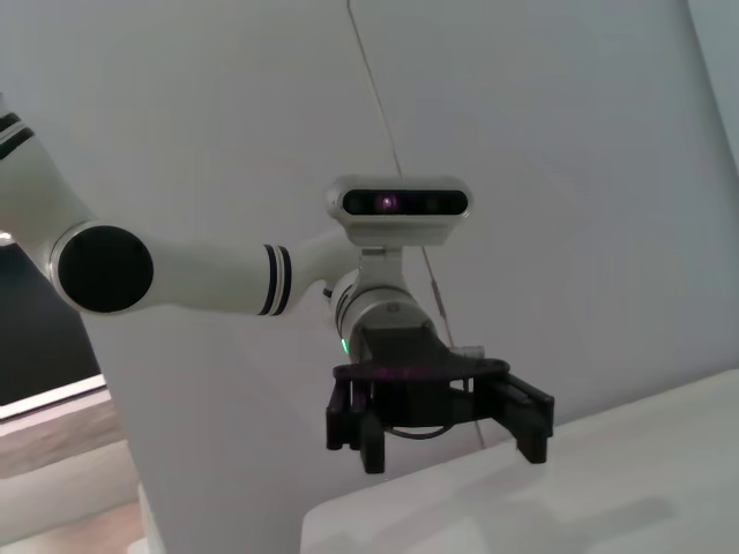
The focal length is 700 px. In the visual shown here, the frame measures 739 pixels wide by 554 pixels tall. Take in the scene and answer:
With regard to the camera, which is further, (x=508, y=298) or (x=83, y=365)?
(x=83, y=365)

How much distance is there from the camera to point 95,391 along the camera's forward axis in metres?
3.502

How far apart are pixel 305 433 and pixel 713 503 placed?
17.39 inches

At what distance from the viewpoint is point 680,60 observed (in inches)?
32.51

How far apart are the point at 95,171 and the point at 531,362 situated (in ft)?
1.811

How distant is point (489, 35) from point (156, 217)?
433 millimetres

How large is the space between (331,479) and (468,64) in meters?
0.515

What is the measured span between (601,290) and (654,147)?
18.0 centimetres

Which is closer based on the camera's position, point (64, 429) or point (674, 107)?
point (674, 107)

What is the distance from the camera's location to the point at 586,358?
33.61 inches

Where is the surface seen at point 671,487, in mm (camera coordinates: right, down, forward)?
(260, 185, 624)

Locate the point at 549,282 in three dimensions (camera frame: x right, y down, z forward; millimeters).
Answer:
(206, 4, 840)

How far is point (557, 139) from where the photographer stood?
2.709ft

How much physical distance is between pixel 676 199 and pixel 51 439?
346.3cm

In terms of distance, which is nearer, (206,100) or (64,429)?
(206,100)

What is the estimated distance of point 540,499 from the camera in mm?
675

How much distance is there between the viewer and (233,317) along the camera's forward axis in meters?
0.812

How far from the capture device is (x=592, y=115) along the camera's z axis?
32.53 inches

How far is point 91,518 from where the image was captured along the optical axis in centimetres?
319.3

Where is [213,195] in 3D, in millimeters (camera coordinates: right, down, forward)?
(-187, -95, 797)

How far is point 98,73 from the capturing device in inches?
30.71
